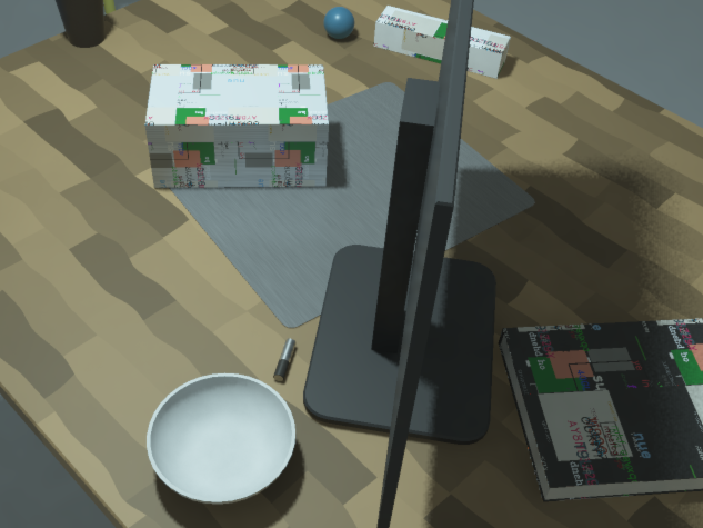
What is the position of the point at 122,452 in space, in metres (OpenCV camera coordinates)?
(-0.197, 0.163, 0.734)

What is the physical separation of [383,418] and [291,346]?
0.379 feet

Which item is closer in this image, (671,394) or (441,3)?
(671,394)

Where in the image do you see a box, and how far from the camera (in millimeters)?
(238, 126), 907 millimeters

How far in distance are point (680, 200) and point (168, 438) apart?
0.643 meters

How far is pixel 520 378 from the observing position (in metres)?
0.783

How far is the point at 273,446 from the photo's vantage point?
0.736 m

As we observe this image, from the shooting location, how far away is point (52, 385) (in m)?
0.776

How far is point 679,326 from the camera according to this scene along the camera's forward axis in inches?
32.96

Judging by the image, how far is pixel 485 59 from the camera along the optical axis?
1.133 meters

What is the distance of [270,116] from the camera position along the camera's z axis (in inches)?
36.12

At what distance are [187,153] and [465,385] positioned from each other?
0.392 m

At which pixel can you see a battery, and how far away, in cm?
[284, 359], 79.9 cm

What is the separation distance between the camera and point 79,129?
102.6 cm

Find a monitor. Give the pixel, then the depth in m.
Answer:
[462,305], 0.857 m

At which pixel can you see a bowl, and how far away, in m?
(221, 438), 0.745 m

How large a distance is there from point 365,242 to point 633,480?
14.27 inches

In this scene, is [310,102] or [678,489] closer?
[678,489]

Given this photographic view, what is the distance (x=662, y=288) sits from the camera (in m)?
0.904

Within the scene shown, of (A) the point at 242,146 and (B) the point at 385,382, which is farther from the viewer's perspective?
(A) the point at 242,146

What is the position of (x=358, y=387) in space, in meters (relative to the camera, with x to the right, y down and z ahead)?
(0.006, 0.113, 0.782)
